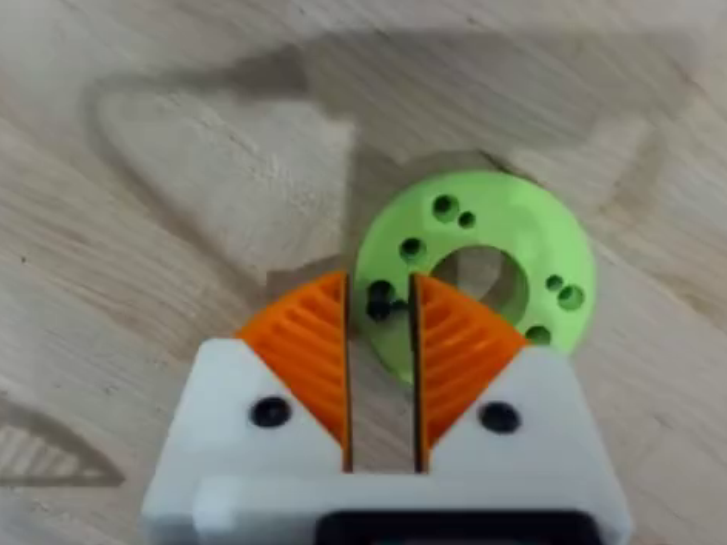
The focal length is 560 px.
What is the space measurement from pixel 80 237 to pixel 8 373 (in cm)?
6.7

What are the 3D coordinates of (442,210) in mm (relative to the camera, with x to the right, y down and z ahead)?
(29, -23, 202)

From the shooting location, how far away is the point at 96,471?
0.244m

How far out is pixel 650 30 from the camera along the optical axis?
200 mm

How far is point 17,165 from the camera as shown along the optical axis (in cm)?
20.9

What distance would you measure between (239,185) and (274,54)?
49 millimetres

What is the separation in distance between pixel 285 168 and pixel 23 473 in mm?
173

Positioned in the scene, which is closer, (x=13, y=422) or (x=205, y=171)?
(x=205, y=171)

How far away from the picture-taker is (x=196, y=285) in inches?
8.76

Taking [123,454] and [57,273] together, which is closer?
[57,273]

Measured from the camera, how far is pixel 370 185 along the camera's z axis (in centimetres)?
21.3

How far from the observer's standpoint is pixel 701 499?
0.253m

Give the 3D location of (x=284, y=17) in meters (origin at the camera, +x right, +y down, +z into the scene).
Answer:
(-0.028, -0.090, 0.197)

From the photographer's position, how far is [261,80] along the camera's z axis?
20.3cm

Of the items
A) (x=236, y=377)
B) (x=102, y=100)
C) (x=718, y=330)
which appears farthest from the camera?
(x=718, y=330)

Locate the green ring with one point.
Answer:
(499,242)

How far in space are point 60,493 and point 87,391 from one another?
0.051 meters

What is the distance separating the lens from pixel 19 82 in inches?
7.94
